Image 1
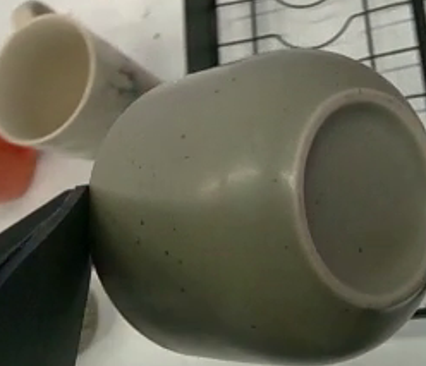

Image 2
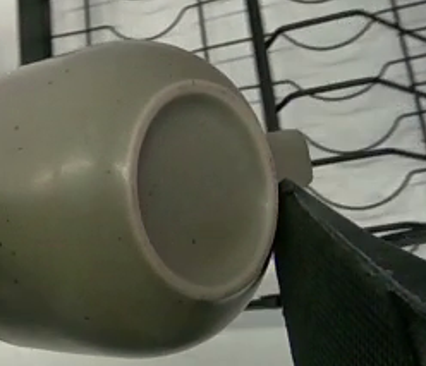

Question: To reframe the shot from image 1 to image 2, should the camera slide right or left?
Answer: right

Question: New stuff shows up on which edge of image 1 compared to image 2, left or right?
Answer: left

